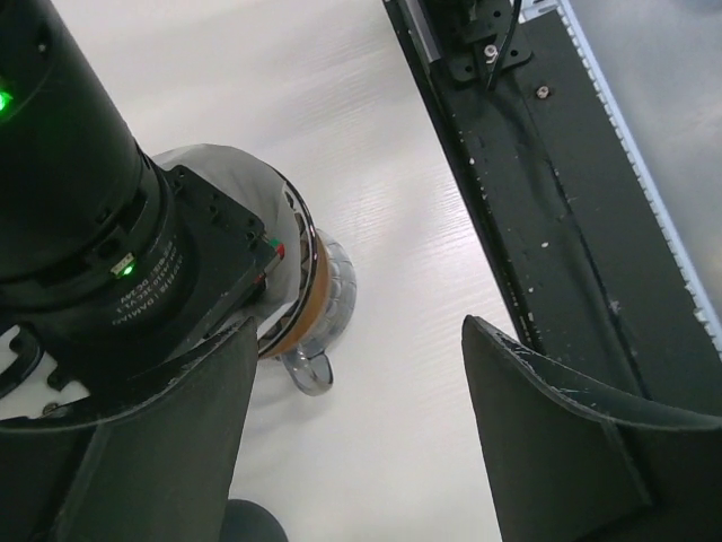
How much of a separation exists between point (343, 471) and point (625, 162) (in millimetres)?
333

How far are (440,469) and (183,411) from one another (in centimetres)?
28.9

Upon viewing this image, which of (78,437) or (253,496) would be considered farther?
(253,496)

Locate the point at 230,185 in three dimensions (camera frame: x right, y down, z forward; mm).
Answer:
(-58, -39, 192)

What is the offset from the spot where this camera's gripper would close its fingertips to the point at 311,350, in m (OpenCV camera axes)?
(-0.036, 0.037, 0.167)

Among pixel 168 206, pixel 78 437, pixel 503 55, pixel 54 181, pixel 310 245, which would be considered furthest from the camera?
pixel 503 55

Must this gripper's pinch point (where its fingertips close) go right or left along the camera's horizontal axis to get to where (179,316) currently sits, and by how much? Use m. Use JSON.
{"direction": "left", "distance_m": 0.063}

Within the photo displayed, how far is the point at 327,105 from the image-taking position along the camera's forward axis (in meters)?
0.395

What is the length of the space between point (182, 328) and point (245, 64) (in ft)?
1.115

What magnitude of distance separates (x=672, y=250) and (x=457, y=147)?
0.188 m

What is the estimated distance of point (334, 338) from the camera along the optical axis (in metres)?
0.346

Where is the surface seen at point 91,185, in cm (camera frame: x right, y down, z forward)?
(-6.5, -2.1, 10.5)

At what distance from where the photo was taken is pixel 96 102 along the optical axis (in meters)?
0.101

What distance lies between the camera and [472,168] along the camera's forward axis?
0.369 m

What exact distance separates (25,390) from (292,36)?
1.232ft

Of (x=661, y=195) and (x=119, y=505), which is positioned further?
(x=661, y=195)

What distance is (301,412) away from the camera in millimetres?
353

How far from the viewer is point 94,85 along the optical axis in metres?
0.101

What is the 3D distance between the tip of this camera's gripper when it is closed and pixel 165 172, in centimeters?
10.2

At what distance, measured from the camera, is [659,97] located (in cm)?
36.0

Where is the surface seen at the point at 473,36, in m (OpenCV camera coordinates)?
(0.093, -0.203, 0.374)

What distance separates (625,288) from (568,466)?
1.020 ft

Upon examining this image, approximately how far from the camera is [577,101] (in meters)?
0.363

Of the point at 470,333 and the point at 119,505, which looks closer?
the point at 119,505

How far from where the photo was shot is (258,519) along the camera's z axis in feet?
1.074

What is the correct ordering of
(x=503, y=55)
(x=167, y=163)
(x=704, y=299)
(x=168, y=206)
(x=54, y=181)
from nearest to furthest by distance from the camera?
(x=54, y=181), (x=168, y=206), (x=167, y=163), (x=704, y=299), (x=503, y=55)

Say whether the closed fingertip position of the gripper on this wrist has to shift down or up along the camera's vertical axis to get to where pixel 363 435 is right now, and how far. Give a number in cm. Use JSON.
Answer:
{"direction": "down", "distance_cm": 10.8}
